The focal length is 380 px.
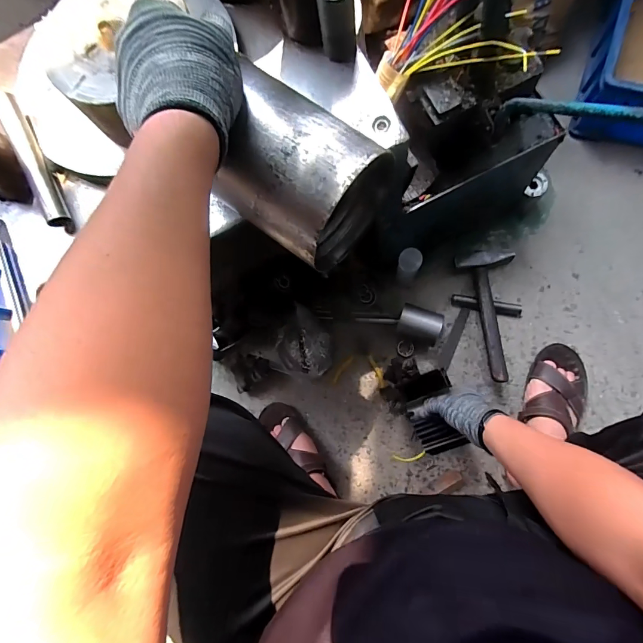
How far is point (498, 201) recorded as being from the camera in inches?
30.12

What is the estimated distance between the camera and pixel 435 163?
0.57 metres

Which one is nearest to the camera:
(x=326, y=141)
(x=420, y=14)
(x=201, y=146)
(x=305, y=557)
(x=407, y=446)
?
(x=201, y=146)

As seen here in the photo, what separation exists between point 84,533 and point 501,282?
0.84 meters

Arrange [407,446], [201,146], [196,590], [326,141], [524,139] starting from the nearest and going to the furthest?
[201,146] < [326,141] < [196,590] < [524,139] < [407,446]

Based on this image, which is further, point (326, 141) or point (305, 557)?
point (305, 557)

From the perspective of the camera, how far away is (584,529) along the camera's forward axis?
32.2 centimetres

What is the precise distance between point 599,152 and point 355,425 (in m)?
0.80

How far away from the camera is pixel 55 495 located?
0.14 metres

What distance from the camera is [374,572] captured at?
0.26 m

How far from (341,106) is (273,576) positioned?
0.50 m

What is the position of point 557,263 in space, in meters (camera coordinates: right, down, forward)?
(0.506, -0.123, 0.787)

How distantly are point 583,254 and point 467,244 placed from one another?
0.800 feet

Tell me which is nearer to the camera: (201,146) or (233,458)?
(201,146)

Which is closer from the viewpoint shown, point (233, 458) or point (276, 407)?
point (233, 458)

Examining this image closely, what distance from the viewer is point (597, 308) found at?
0.77 meters

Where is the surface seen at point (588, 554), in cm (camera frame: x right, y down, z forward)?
(23.9, 20.8, 31.8)

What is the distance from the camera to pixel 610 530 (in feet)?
0.97

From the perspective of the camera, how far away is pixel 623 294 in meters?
0.77

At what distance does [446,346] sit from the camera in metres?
0.79

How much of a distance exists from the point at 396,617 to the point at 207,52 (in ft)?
1.34

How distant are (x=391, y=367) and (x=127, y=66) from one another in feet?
2.13

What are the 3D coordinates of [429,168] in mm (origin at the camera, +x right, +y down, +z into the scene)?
(167, -232, 575)
